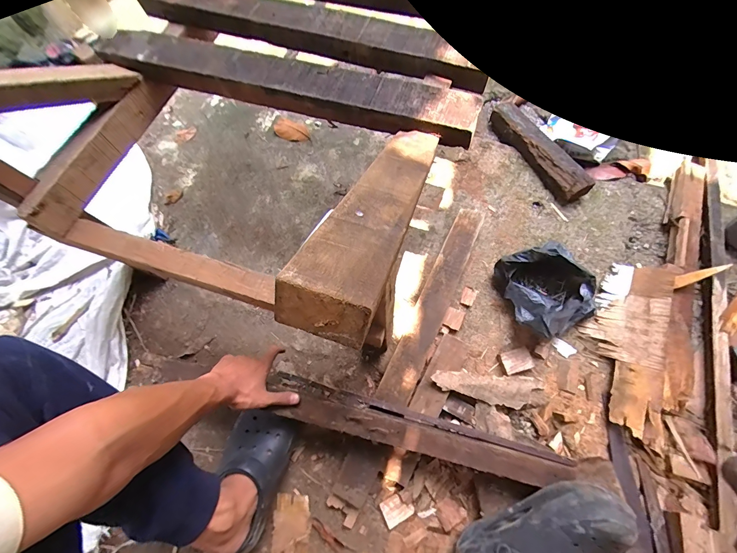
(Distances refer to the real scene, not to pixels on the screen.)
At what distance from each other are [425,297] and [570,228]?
38.1cm

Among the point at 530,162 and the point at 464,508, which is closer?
the point at 464,508

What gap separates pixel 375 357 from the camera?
694 millimetres

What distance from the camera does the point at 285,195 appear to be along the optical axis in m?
0.83

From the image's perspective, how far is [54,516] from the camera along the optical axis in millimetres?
218

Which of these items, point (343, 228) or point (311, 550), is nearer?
point (343, 228)

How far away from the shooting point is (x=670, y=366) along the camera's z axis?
1.951 ft

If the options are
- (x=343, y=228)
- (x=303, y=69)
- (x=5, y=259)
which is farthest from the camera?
(x=5, y=259)

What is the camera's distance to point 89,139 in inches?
19.97

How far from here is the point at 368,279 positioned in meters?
0.20

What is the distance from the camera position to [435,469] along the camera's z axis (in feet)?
2.04

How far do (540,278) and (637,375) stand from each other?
0.24m

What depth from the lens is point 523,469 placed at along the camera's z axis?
1.690 ft

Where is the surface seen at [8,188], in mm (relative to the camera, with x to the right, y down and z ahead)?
(-497, -121, 462)

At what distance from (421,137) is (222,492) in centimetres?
58.8

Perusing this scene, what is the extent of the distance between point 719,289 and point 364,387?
726 mm

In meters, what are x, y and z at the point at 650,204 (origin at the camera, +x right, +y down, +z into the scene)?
(0.648, -0.164, 0.768)

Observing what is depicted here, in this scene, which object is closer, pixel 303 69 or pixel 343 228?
pixel 343 228

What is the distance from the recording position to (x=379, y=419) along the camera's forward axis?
0.54 meters

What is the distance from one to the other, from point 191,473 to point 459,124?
1.946 ft

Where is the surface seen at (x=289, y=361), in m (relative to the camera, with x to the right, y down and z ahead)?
(-0.164, 0.176, 0.693)

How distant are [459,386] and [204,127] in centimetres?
93.2

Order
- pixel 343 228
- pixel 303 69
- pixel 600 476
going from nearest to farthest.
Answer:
pixel 343 228 → pixel 303 69 → pixel 600 476
